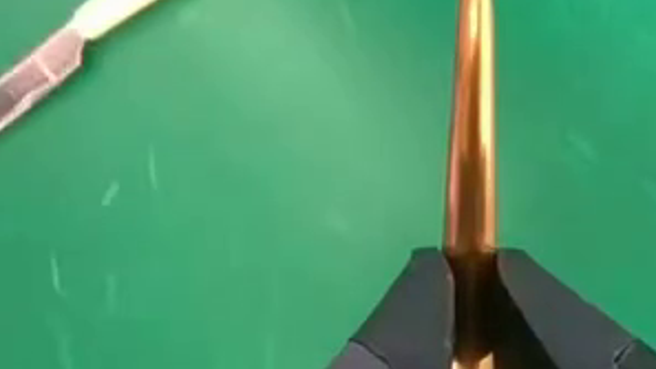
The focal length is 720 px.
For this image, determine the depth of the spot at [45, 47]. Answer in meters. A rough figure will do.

I'd say 0.27 m.

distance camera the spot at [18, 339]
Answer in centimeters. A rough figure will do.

It's about 26 cm away.

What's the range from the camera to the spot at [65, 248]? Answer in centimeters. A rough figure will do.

The depth is 26 cm.

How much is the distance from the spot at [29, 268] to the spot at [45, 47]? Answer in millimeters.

approx 78 mm

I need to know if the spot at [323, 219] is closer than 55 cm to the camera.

Yes.

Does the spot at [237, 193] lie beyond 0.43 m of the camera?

No.

